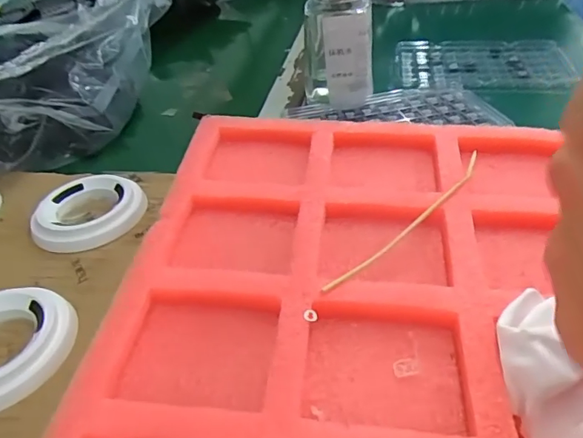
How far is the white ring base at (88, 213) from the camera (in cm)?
30.8
